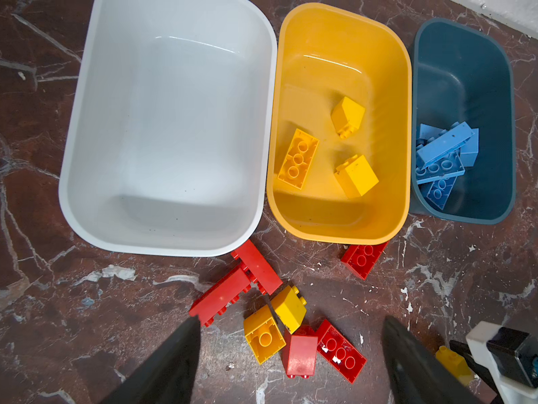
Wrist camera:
### To tow the yellow lego at [355, 175] farther from the marble, which way should the robot drag it, left or right?
right

### Suppose the robot spins its wrist half a turn around the camera's viewing axis. Would the yellow lego at [355, 175] then appear left or right of the marble?
left

### Would it be wrong to say the part of the white tub at [165, 167] is in the left half of the picture?
no

### If you counted objects on each side of the photo's vertical midline, which side's count, left or right, would include the white tub at [165, 167]?
left

